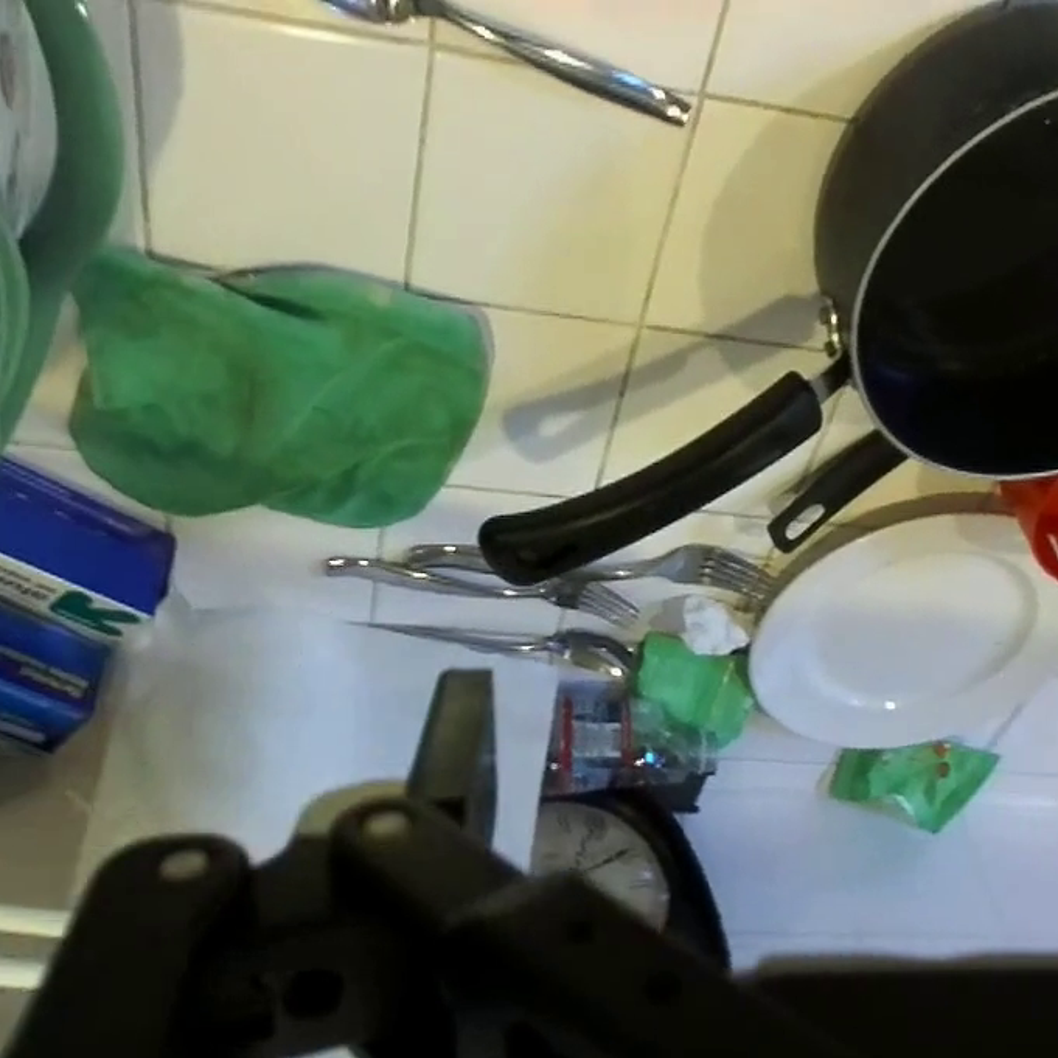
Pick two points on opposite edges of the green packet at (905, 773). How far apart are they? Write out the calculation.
True size ≈ 9.3 cm
Opposite edges: (840, 752), (972, 796)
Size in pixels = sqrt((972 - 840)^2 + (796 - 752)^2) = 139 px
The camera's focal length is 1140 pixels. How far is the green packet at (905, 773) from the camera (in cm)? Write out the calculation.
Distance from the camera = focal length * true size / size in pixels = 1140 * 9.3 / 139 = 76.3 cm
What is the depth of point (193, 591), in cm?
65.2
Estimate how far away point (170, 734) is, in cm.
61.8
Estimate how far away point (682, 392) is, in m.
0.577
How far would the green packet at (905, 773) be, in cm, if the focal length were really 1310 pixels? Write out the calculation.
Distance from the camera = focal length * true size / size in pixels = 1310 * 9.3 / 139 = 87.6 cm
